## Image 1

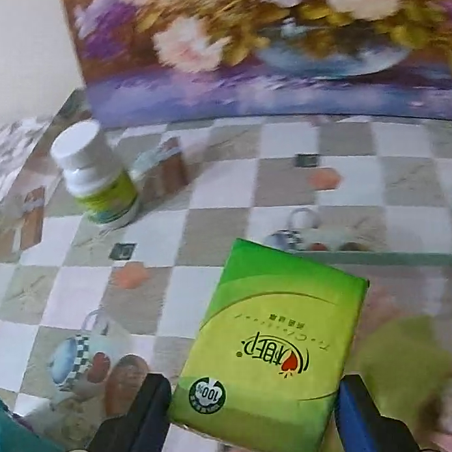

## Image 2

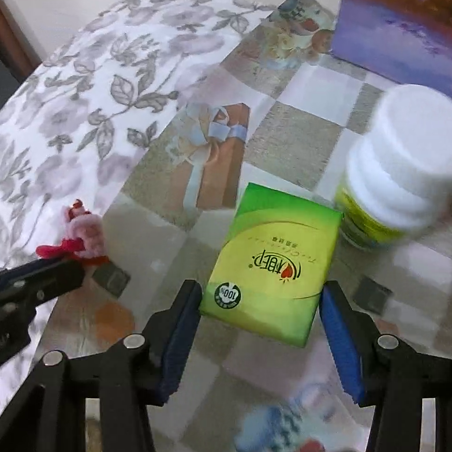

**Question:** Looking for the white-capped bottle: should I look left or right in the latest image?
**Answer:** right

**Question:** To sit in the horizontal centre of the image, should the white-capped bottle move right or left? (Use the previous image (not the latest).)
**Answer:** right

